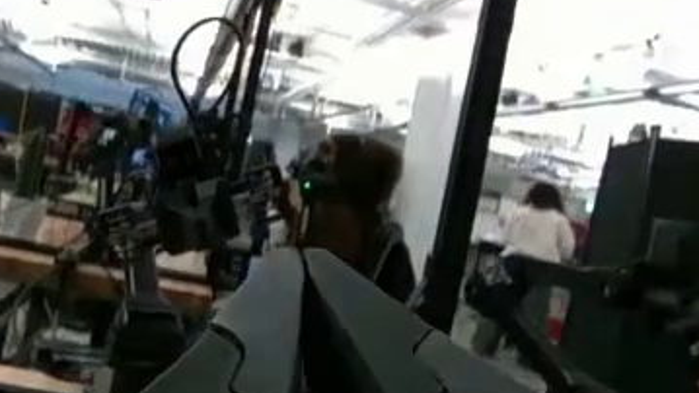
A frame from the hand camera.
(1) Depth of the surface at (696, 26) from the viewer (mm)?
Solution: That's 4744 mm.
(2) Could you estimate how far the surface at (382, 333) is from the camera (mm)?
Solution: Close to 74 mm.
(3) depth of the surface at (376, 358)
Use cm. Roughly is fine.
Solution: Close to 7 cm.
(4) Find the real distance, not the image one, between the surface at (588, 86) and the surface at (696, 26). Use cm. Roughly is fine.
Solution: roughly 90 cm
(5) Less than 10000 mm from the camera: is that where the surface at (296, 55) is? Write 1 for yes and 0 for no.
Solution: 1
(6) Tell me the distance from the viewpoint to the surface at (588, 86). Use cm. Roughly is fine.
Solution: 545 cm, roughly.
